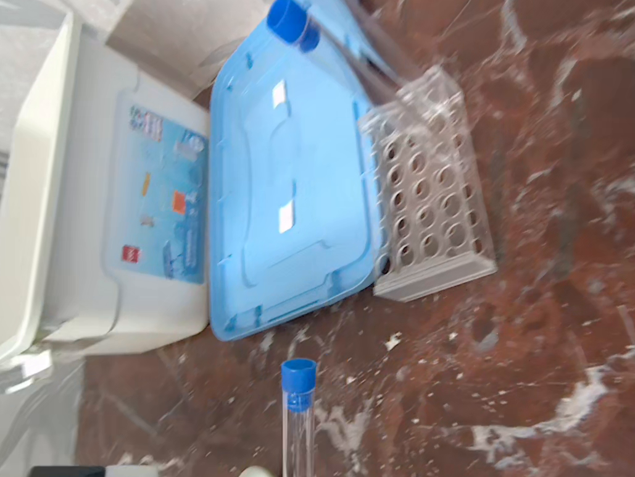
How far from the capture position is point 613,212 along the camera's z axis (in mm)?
211

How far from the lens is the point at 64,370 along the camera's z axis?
848 mm

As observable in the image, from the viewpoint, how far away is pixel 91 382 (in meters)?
0.77

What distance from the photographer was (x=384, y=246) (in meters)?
0.31

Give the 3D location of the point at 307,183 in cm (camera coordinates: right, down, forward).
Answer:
(-0.7, -4.8, 41.5)

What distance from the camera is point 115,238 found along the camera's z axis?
0.45 meters

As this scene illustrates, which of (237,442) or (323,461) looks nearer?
(323,461)

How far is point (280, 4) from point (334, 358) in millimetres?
247

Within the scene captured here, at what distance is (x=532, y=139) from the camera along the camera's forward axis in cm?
25.7

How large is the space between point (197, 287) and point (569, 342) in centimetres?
39.6

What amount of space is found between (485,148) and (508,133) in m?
0.02

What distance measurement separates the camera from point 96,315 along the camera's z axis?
419 millimetres

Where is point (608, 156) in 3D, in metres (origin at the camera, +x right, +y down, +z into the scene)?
(0.166, -0.044, 0.220)

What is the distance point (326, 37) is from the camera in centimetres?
19.8

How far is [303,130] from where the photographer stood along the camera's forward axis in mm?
437

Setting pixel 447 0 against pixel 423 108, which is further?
pixel 447 0

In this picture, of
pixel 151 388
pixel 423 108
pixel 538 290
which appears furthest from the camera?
pixel 151 388

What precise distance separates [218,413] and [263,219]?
0.20 meters

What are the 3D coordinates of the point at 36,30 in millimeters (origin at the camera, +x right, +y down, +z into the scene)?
(-360, -252, 634)

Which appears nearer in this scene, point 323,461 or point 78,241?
point 323,461

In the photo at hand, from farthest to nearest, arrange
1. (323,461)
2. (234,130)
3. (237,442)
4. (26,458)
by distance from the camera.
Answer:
1. (26,458)
2. (234,130)
3. (237,442)
4. (323,461)

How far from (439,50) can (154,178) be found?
1.080 feet

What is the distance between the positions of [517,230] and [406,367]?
0.389ft
